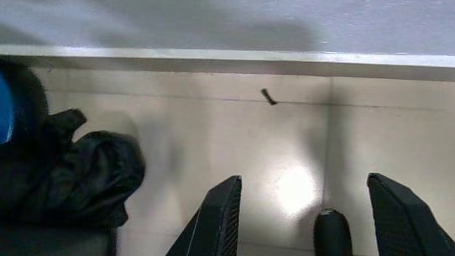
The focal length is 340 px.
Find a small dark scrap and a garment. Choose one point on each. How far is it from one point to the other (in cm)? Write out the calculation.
Small dark scrap: at (264, 91), depth: about 69.1 cm
Garment: at (56, 181), depth: about 67.2 cm
Gap across the image: about 44.8 cm
Depth gap = 69.1 - 67.2 = 1.9 cm
Straight-line distance = sqrt(gap across the image^2 + depth gap^2) = sqrt(44.8^2 + 1.9^2) = 44.8 cm
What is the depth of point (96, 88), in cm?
75.0
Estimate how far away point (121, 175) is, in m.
0.689
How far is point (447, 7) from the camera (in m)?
0.380
